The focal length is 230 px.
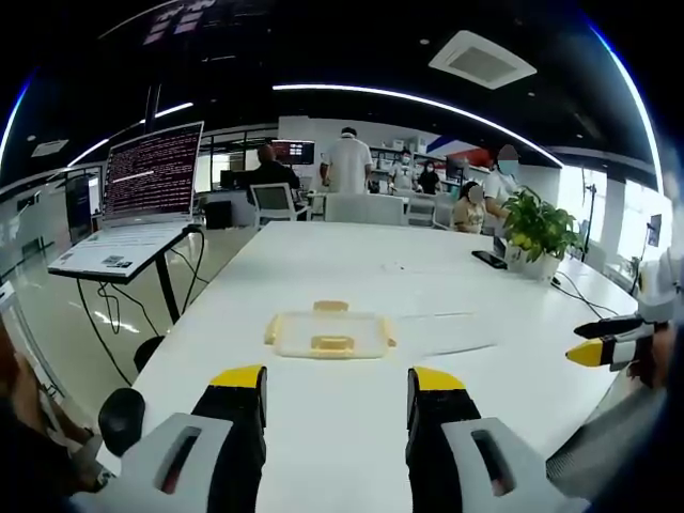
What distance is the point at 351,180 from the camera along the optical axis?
8.257 ft

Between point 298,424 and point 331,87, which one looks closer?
point 298,424

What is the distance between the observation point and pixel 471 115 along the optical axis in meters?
3.436

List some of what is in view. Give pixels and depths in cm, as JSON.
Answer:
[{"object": "white worktop", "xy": [353, 267], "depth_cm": 62.8}]

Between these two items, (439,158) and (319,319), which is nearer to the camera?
(319,319)

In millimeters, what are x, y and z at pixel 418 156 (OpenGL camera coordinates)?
(2083, 2807, -5122)

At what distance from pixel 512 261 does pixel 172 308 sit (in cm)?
128.6

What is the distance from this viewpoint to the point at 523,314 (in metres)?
0.409

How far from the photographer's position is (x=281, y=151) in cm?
297.5

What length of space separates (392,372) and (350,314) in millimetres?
142

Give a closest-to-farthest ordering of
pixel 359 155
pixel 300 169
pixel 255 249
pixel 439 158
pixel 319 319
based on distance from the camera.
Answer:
pixel 319 319, pixel 255 249, pixel 359 155, pixel 300 169, pixel 439 158

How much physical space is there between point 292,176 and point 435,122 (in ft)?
16.543

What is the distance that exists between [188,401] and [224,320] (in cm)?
18.3

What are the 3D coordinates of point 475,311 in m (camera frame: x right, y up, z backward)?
(0.306, -0.104, -0.431)

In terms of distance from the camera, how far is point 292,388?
25.2 cm

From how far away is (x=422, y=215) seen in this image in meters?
3.192

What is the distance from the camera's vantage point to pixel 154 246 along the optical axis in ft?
1.018

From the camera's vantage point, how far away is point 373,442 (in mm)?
184
